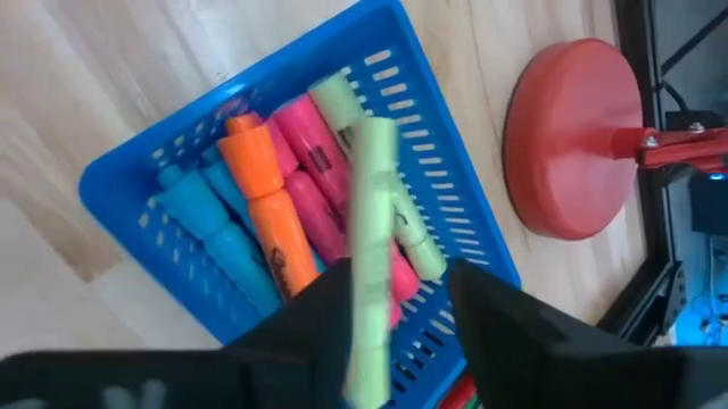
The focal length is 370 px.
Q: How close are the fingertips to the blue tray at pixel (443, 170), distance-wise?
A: I'd put it at 0.068 m.
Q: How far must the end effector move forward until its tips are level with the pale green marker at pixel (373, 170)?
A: Approx. 0.043 m.
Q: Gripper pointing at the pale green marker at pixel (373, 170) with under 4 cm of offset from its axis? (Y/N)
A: Y
